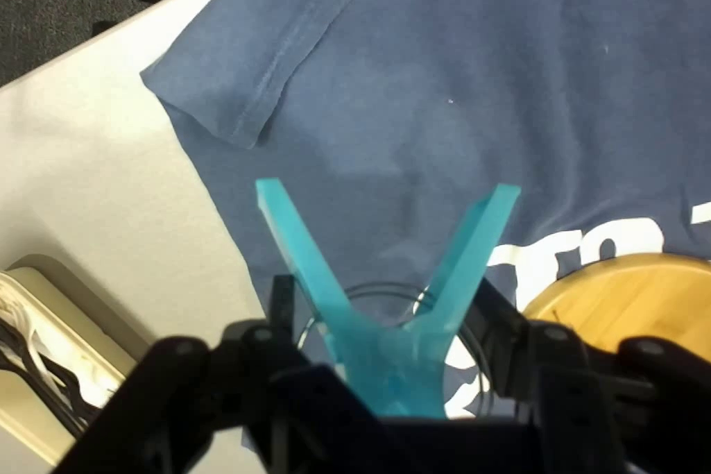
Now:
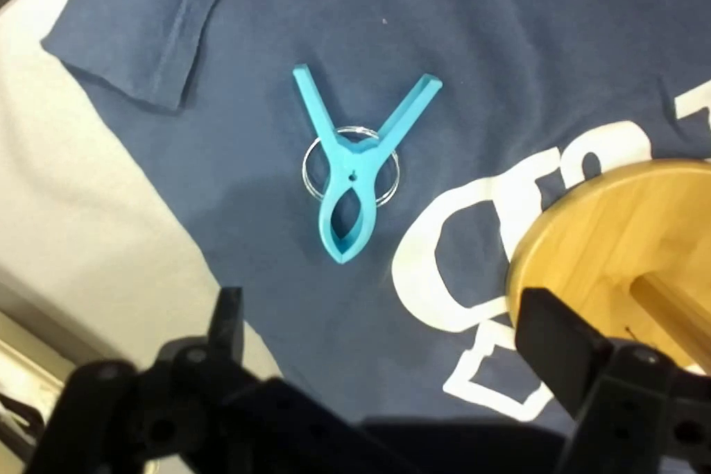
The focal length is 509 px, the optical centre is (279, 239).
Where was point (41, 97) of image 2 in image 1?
[127, 114]
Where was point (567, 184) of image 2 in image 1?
[583, 261]
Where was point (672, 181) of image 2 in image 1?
[676, 276]
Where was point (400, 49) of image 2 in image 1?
[459, 126]
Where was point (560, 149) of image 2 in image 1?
[583, 232]
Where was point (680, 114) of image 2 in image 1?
[694, 220]
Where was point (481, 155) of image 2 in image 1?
[512, 224]
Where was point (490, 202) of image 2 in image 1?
[512, 266]
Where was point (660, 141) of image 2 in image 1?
[672, 240]
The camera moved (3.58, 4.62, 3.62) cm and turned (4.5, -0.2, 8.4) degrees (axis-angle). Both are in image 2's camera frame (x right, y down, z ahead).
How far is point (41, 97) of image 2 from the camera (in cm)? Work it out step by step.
Same point in image 1: (127, 114)
Lens distortion: small
Corrected for the turn = (127, 114) rotated by (-4.5, 0.2, -8.4) degrees = (118, 179)
Shift in y = 179 - 97 = 82 px
Pixels from centre = 179 - 239 = -60 px
Depth = (focal length * move down - pixels from centre * move ahead) / shift = (509 * 4.62 - (-60) * 3.62) / 82 = (2351.58 - (-217.2)) / 82 = 2568.78 / 82 = 31.3 cm
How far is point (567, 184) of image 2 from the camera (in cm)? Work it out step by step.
Same point in image 1: (583, 261)
Lens distortion: small
Corrected for the turn = (583, 261) rotated by (-4.5, 0.2, -8.4) degrees = (589, 256)
Shift in y = 256 - 184 = 72 px
Pixels from centre = 256 - 239 = 17 px
Depth = (focal length * move down - pixels from centre * move ahead) / shift = (509 * 4.62 - 17 * 3.62) / 72 = (2351.58 - 61.54) / 72 = 2290.04 / 72 = 31.8 cm
